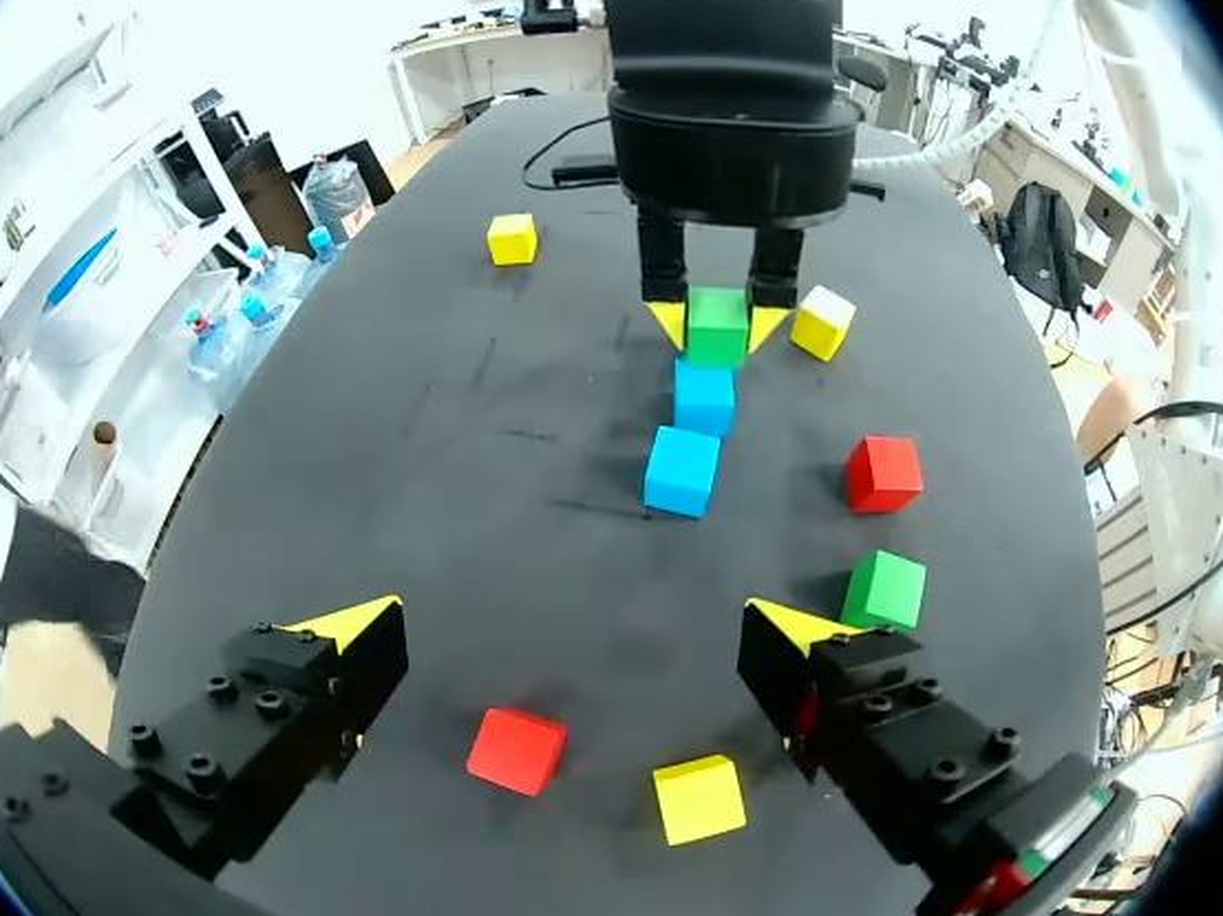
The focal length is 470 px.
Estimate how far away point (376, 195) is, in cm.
184.9
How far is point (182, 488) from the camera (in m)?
1.089
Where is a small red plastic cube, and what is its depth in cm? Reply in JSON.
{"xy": [517, 747], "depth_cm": 14.8}
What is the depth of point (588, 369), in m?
0.281
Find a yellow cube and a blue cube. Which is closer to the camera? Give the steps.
Yellow cube: at (698, 791), depth ≈ 13.0 cm
Blue cube: at (678, 475), depth ≈ 20.3 cm
Depths: 13.0 < 20.3
Closer to the camera: yellow cube
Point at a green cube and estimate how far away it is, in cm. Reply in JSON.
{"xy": [718, 316], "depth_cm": 21.3}
